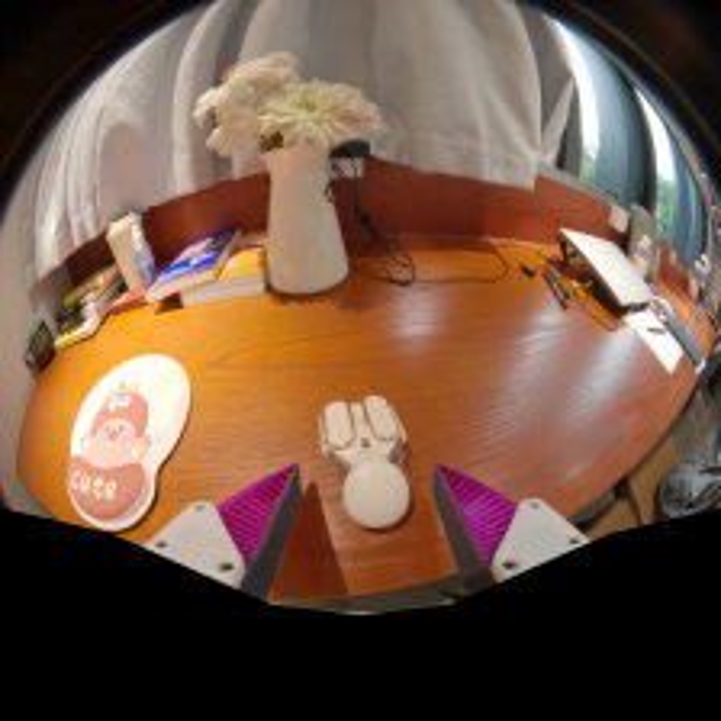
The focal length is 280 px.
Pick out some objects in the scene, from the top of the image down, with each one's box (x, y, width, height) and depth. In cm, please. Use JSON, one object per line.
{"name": "white vase", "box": [264, 142, 84, 151], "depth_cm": 36.3}
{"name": "black cable", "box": [325, 158, 184, 128], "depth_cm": 52.9}
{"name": "blue book", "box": [145, 225, 96, 78], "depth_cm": 38.8}
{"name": "yellow book", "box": [180, 245, 87, 61], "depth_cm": 39.0}
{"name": "white paw-shaped device", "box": [319, 396, 90, 132], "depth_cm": 19.7}

